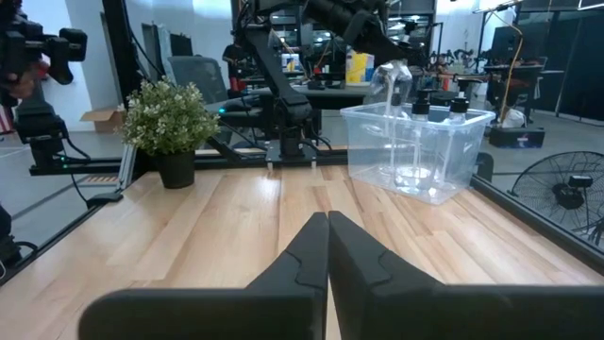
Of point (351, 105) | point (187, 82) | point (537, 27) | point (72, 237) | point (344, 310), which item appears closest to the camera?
point (344, 310)

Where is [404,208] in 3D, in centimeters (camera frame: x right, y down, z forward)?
(18.4, 6.4, 53.8)

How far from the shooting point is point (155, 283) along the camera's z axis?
14.35 inches

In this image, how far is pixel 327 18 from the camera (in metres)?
0.561

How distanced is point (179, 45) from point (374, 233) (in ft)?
19.931

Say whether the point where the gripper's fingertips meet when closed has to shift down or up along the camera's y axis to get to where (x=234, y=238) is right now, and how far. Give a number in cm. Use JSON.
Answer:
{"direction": "down", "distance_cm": 8.1}

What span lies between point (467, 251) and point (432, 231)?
0.191 ft

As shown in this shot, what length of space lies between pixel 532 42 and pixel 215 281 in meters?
5.351

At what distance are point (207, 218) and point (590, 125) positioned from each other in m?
6.110

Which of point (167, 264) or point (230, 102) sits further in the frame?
point (230, 102)

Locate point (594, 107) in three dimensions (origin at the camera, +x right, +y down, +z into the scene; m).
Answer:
(4.122, -0.905, 4.246)

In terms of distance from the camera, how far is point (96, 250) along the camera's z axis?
1.418 feet

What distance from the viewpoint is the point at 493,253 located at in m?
0.407

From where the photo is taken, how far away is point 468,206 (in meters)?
0.541

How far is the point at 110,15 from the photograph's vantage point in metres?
0.635

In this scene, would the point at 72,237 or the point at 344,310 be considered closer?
the point at 344,310

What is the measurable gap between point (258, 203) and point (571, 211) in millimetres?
2022

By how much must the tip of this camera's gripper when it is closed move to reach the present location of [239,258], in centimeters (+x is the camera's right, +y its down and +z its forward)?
(-9.2, 9.7, 30.1)

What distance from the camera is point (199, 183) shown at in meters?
0.675

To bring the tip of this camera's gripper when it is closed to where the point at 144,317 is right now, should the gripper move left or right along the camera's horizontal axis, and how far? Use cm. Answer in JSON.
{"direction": "left", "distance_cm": 2.9}

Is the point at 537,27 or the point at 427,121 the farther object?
the point at 537,27

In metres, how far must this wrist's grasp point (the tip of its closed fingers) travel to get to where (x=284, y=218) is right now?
0.411

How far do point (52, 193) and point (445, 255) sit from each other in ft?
10.853

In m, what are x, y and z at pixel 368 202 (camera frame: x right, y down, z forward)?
(0.126, 0.056, 0.562)

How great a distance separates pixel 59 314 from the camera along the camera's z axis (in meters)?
0.323

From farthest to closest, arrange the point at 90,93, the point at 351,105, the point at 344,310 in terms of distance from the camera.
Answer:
the point at 90,93, the point at 351,105, the point at 344,310

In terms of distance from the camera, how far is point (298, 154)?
763 millimetres
